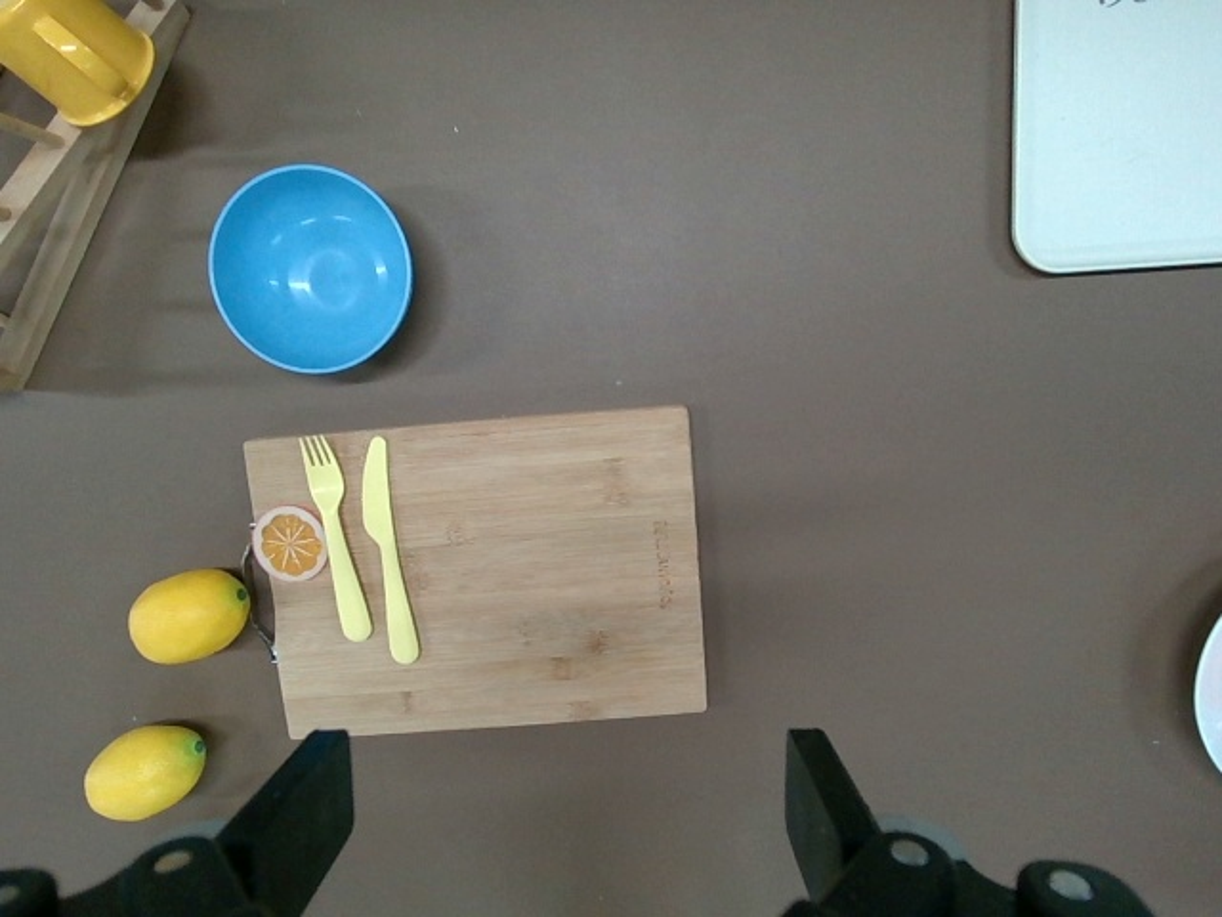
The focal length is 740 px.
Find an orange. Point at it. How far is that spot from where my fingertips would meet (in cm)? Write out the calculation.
Where the fingertips would meet: at (570, 746), depth ≈ 16.4 cm
Orange: at (291, 543), depth ≈ 54.9 cm
Forward = object depth − fingertip depth = 54.9 − 16.4 = 38.5 cm
Right of the fingertips ≈ -23.2 cm
Down from the fingertips ≈ -0.5 cm
Straight-line distance = √(forward² + right² + down²) = √(38.5² + (-23.2)² + (-0.5)²) = 45.0 cm
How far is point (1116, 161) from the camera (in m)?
0.523
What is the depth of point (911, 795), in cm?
59.3
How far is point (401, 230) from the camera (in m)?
0.482
